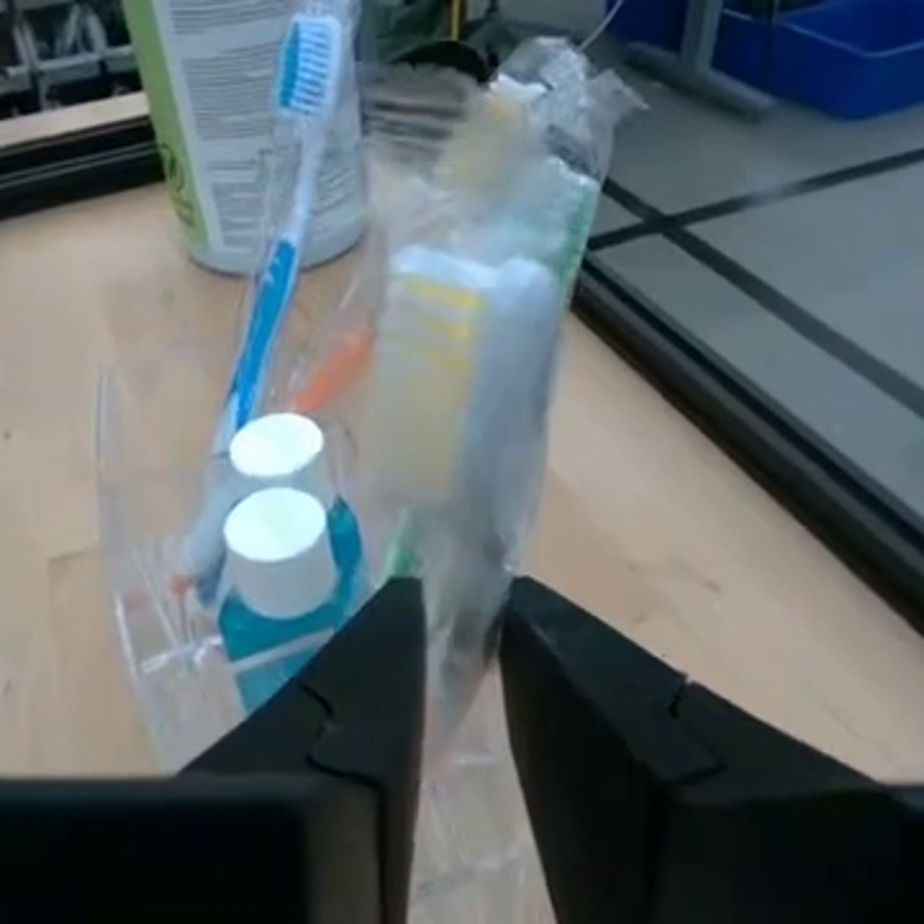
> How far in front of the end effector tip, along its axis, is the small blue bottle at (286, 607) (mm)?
62 millimetres
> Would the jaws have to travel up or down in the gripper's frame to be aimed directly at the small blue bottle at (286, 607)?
down
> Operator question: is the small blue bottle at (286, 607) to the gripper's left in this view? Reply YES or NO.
YES
